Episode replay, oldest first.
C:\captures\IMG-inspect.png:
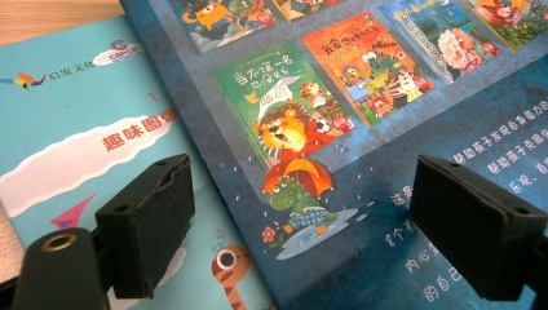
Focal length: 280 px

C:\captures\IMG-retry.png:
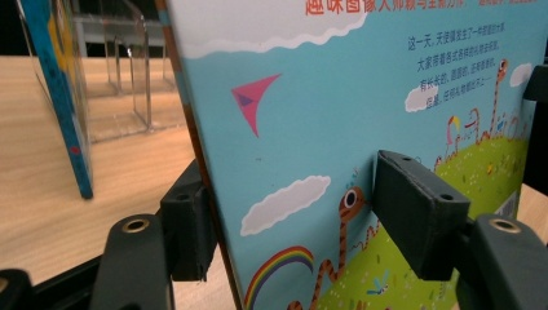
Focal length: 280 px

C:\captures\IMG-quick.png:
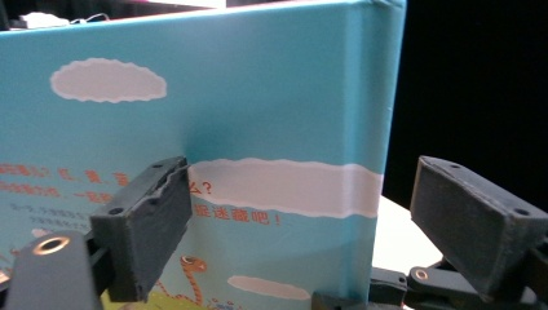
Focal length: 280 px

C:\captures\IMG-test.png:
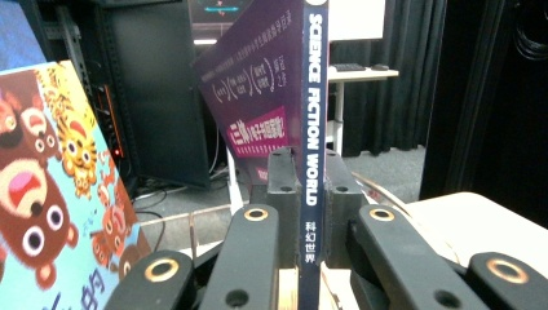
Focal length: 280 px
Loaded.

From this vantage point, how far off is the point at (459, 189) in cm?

131.7 cm

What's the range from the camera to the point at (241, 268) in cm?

5.4 cm

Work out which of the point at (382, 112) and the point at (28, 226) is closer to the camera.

The point at (28, 226)

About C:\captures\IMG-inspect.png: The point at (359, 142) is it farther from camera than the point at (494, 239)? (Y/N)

Y

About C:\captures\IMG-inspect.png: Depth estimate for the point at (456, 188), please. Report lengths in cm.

7.2 cm

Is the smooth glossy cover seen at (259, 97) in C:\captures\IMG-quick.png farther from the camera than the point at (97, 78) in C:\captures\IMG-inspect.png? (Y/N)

N

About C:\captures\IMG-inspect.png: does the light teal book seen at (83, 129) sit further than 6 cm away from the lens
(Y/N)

Y

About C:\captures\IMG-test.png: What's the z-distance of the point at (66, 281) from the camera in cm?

13.2 cm

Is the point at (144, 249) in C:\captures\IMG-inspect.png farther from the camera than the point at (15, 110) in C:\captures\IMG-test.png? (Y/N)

N

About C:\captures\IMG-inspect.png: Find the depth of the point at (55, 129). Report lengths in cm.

10.6 cm

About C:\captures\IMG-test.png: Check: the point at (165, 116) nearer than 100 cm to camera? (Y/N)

N

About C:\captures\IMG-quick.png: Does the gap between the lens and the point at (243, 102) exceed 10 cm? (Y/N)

N

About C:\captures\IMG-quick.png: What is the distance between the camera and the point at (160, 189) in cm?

7.7 cm

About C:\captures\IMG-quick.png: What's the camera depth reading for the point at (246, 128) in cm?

8.5 cm

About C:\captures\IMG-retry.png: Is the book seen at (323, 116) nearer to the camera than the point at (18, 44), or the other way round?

The book seen at (323, 116)

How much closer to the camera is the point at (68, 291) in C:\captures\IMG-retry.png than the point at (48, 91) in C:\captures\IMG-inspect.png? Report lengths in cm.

5.2 cm

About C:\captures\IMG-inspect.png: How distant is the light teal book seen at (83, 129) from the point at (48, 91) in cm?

2.4 cm

